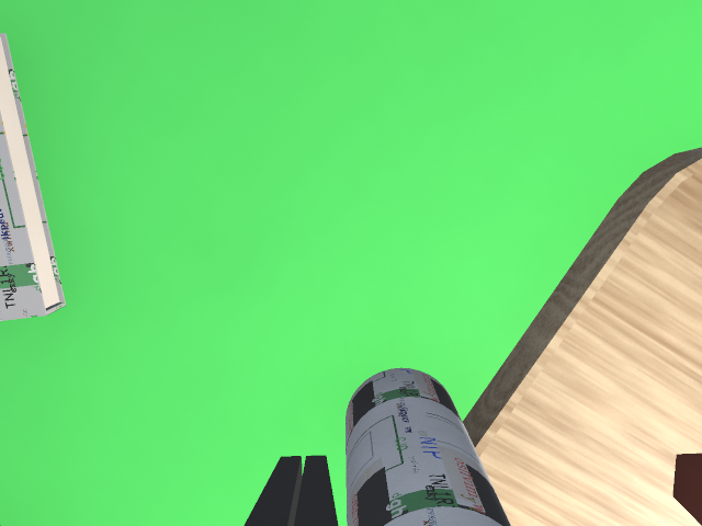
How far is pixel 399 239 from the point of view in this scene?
9.71 inches

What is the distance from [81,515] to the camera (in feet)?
0.883

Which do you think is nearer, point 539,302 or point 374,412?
point 374,412

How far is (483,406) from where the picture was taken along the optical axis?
9.98 inches

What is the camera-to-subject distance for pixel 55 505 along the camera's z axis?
0.879 ft

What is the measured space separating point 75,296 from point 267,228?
0.311 feet

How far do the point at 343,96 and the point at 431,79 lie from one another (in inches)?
1.53

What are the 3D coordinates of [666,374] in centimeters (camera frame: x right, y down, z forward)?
(15.1, 5.3, 25.8)

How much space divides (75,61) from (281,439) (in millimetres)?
195

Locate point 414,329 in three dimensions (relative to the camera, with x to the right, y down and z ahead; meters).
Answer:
(0.030, 0.031, 0.255)

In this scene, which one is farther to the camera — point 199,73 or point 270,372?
point 270,372

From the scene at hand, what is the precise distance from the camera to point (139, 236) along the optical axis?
0.244 meters

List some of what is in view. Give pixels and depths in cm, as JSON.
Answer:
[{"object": "can", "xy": [412, 457], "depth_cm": 17.7}]

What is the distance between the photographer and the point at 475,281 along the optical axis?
0.251 m

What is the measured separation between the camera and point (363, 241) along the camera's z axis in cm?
24.7

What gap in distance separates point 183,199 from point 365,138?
8.6 centimetres

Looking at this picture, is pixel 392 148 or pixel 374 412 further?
pixel 392 148

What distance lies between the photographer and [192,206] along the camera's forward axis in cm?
24.2
